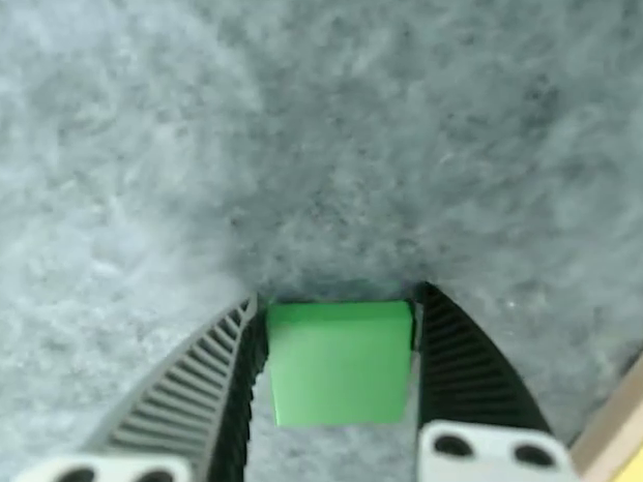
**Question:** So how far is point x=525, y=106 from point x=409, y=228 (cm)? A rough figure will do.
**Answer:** 3 cm

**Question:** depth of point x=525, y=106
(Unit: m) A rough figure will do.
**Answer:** Around 0.09 m.

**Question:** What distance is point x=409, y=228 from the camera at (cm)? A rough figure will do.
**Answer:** I'd say 10 cm.

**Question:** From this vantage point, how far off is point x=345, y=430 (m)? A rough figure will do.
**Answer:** 0.14 m.

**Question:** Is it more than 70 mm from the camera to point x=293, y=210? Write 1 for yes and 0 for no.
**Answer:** 1

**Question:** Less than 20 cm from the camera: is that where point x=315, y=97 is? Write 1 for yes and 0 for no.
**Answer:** 1

